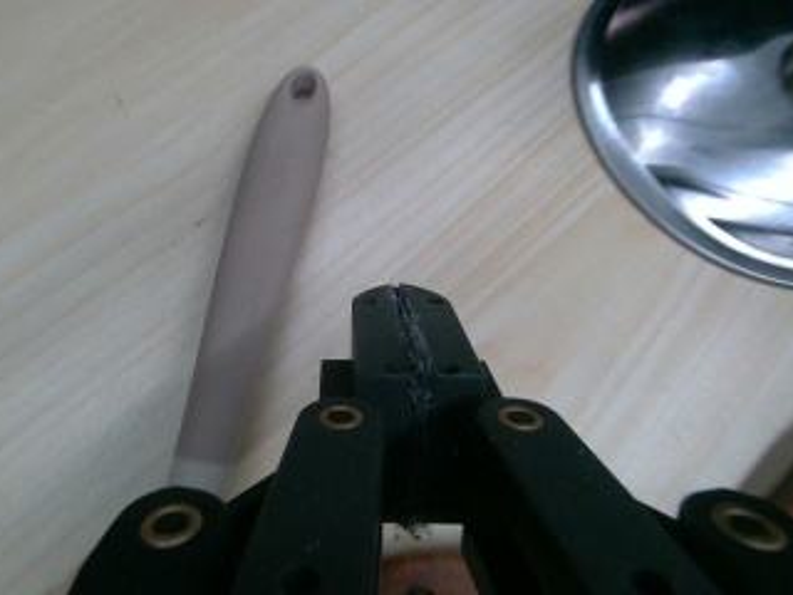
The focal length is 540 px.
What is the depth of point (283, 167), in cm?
16.1
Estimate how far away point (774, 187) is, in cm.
18.5
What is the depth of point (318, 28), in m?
0.198
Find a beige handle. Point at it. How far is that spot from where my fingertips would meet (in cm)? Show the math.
Where the fingertips would meet: pixel (395, 333), depth ≈ 11.4 cm
Beige handle: pixel (288, 145), depth ≈ 16.4 cm
Ahead = object depth − fingertip depth = 16.4 − 11.4 = 5.0 cm
Right of the fingertips ≈ -2.8 cm
Down from the fingertips ≈ -5.4 cm
Total distance = √(ahead² + right² + down²) = √(5.0² + (-2.8)² + (-5.4)²) = 7.9 cm
